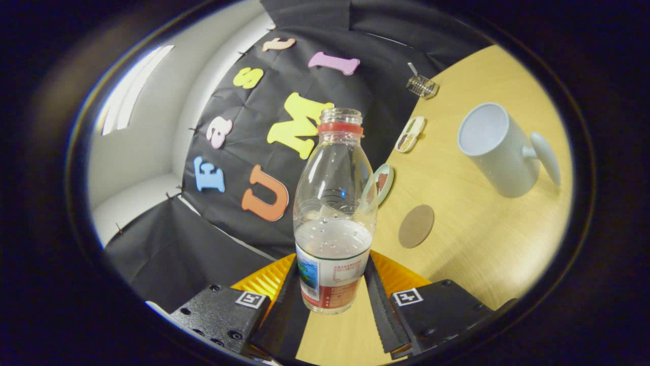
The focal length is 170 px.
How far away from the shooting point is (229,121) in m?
0.867

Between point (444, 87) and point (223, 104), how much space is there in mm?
1306

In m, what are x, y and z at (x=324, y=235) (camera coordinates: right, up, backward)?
(-0.003, -0.031, -0.096)

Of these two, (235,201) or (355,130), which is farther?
(235,201)

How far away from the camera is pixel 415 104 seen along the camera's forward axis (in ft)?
2.132

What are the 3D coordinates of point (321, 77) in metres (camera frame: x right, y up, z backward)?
(-0.047, 0.693, -0.704)

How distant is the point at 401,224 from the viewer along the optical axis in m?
0.346

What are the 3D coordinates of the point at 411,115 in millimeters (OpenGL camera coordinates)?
(391, 405, -655)

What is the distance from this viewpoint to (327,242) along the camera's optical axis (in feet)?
0.316

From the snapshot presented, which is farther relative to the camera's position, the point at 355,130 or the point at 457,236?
the point at 457,236

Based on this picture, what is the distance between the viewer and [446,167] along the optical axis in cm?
28.2

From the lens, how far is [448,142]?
30.7 cm

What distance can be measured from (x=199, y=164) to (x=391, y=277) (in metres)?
1.391

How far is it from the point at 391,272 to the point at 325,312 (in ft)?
0.282

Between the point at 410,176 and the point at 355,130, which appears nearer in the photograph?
the point at 355,130

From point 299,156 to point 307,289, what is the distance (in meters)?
0.768

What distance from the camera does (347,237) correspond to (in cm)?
9.7

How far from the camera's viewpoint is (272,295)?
0.074 meters

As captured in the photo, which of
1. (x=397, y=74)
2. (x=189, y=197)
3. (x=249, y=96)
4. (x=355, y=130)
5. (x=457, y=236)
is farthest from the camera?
(x=189, y=197)

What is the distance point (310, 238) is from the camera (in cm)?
9.9

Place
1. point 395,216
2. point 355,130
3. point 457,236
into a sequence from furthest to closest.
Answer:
point 395,216, point 457,236, point 355,130

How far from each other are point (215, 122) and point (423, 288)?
1.352m

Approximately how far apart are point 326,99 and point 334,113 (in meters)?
0.788
